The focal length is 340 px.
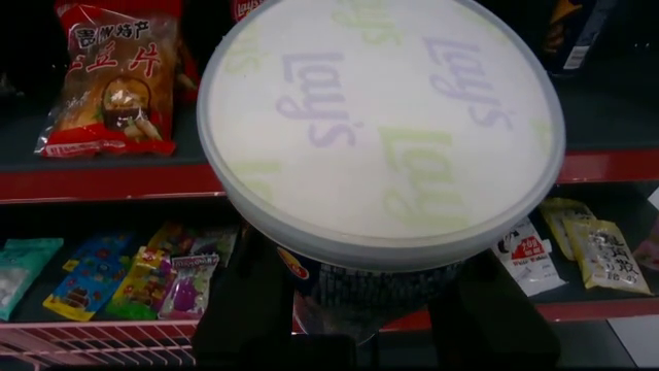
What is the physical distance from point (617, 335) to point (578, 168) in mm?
992

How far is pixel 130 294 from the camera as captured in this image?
2.317ft

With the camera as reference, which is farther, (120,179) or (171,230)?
(171,230)

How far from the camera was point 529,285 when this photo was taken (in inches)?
28.29

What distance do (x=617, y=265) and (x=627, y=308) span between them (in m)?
0.092

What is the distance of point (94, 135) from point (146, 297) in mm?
417

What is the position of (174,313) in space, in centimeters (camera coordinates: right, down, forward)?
(-31.6, 24.9, 67.4)

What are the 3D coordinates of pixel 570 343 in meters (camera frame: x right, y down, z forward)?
(0.735, 0.471, 1.030)

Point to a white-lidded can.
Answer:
[381,134]

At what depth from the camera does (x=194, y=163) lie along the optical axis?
0.403 meters

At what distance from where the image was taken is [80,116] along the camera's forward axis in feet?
1.398

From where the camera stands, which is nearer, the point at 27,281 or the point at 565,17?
the point at 565,17

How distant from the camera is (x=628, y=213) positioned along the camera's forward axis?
2.834ft

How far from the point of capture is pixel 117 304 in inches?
27.48

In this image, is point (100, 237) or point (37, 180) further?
point (100, 237)

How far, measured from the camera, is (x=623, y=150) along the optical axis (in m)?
0.410

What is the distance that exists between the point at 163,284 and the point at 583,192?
1070 millimetres

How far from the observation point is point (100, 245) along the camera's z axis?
80.0 cm
